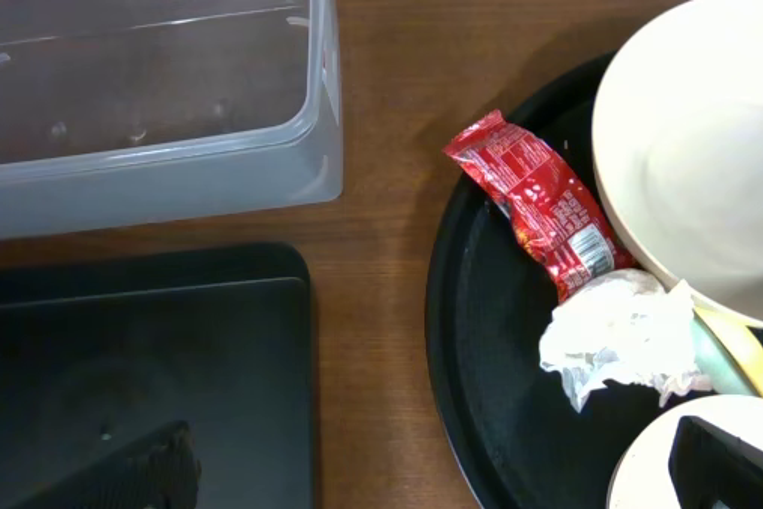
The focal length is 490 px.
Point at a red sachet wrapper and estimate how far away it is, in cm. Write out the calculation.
Location: (504, 157)
Edges: (512, 226), (575, 177)
Size in the image = √((575 - 512)² + (226 - 177)²) = 80 px
Physical size ≈ 4.4 cm
Distance from the camera = focal length × physical size / size in the image = 490 × 4.4 / 80 = 26.9 cm
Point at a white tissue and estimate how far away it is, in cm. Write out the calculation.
Location: (614, 338)
Edges: (541, 360), (689, 327)
Size in the image = √((689 - 541)² + (360 - 327)²) = 152 px
Physical size ≈ 7.6 cm
Distance from the camera = focal length × physical size / size in the image = 490 × 7.6 / 152 = 24.5 cm
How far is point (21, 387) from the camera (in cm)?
28.9
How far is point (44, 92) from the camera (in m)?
0.36
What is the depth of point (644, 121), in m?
0.30
